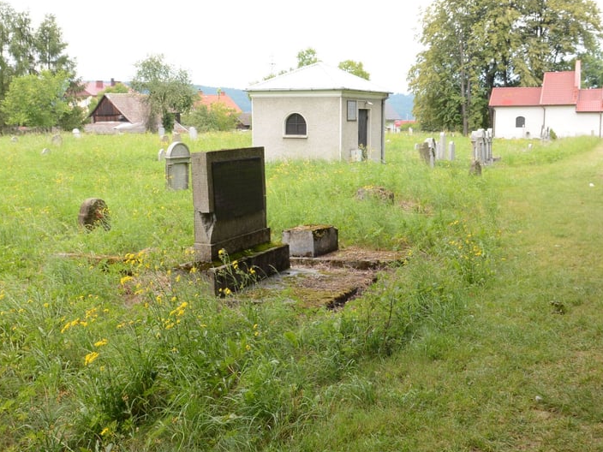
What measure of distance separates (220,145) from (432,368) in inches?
975

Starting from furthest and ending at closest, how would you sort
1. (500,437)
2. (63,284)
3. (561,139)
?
(561,139), (63,284), (500,437)

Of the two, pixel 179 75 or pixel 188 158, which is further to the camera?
pixel 179 75

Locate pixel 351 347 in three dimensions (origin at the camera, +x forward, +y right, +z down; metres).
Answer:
(5.19, 0.41, 0.99)

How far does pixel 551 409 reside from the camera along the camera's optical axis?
4194 millimetres

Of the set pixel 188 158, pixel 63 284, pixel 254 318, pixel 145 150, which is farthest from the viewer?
pixel 145 150

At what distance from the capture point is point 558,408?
4194 millimetres

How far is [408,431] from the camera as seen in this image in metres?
3.94

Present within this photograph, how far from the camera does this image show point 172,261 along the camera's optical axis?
23.9ft

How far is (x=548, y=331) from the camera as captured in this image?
5.56 m

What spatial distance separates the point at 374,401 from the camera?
14.4ft

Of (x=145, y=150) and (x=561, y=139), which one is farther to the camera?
(x=561, y=139)

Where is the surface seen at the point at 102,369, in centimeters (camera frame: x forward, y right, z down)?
(446, -138, 100)

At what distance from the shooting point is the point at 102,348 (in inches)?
198

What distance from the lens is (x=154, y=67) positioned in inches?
2518

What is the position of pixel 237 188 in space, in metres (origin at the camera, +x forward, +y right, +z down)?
(7.89, -0.78, -0.46)

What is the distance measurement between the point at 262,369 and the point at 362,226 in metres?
6.29

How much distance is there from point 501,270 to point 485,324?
6.98ft

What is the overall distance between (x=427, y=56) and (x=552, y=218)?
148 feet

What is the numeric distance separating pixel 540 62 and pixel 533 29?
278cm

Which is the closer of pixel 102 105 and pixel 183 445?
pixel 183 445

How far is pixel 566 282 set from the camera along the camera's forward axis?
714cm

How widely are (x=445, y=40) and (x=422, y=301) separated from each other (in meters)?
50.4
